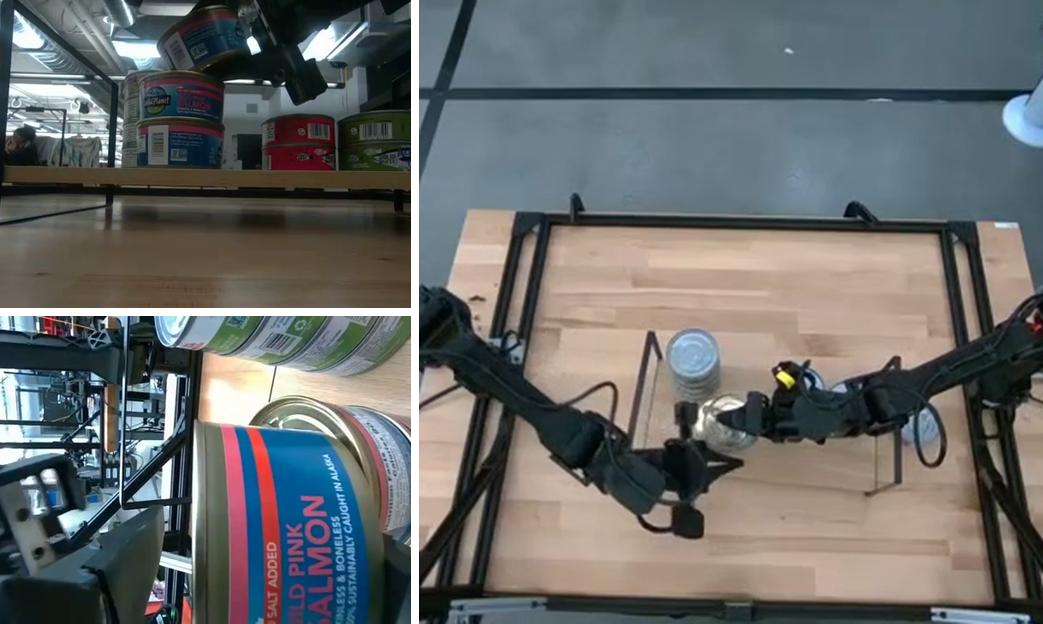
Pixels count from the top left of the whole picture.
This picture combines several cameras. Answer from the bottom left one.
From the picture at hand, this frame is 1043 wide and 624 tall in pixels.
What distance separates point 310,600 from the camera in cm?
6.3

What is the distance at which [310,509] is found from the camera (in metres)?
0.068

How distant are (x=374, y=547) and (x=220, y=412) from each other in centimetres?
39.9

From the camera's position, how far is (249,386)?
1.235ft

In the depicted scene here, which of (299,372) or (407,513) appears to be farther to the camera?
(299,372)

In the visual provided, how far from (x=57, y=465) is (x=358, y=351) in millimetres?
177

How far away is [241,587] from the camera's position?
63 mm

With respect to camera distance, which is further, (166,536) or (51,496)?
(166,536)

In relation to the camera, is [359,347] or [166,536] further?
[166,536]

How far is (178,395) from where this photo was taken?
56.5cm

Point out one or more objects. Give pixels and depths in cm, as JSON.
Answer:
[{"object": "like can", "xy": [407, 474], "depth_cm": 11.2}, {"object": "salmon can", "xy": [287, 530], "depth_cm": 6.6}]

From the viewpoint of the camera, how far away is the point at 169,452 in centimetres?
55.6

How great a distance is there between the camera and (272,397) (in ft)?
1.105

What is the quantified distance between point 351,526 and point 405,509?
0.066 metres

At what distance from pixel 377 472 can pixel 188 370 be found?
441 mm

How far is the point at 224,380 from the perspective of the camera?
434mm

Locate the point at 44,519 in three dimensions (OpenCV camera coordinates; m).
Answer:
(-0.075, 0.023, 0.132)

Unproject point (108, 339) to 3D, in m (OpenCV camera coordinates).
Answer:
(-0.144, -0.194, 0.420)
